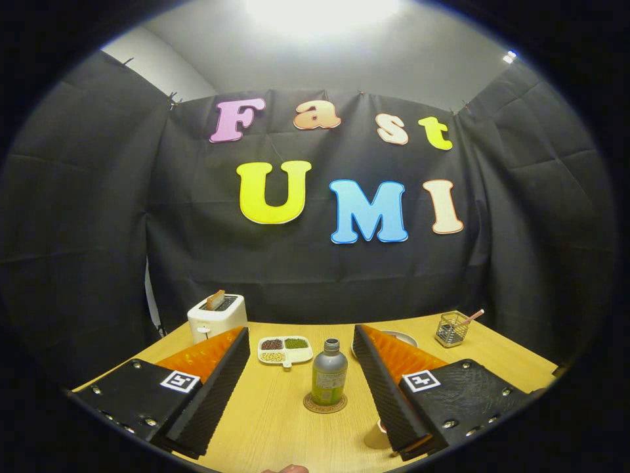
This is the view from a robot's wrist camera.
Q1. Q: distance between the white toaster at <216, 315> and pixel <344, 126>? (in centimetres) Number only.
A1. 102.3

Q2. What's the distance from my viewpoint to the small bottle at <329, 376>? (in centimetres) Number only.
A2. 28.2

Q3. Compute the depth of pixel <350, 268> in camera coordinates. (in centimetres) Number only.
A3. 86.7

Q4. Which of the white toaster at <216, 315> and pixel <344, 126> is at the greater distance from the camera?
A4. pixel <344, 126>

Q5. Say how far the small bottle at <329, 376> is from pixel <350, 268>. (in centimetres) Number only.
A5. 60.7

